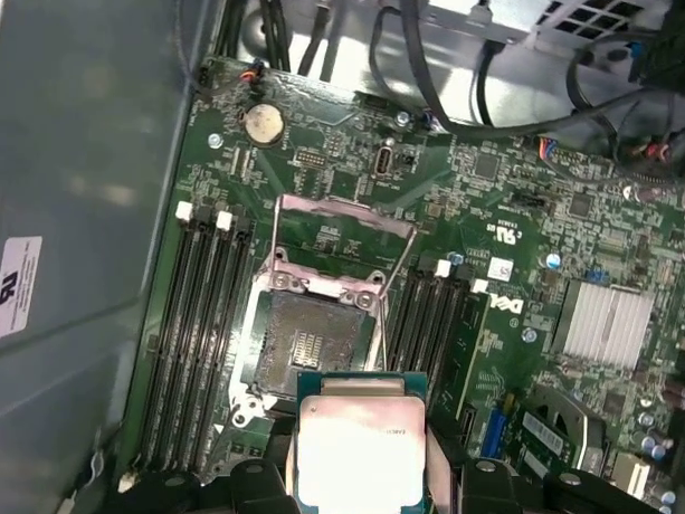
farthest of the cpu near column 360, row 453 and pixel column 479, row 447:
pixel column 479, row 447
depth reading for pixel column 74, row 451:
20.4 cm
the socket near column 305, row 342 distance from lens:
24.4 cm
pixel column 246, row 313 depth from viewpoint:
24.4 cm
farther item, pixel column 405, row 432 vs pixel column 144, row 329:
pixel column 144, row 329
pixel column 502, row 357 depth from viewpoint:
25.7 cm
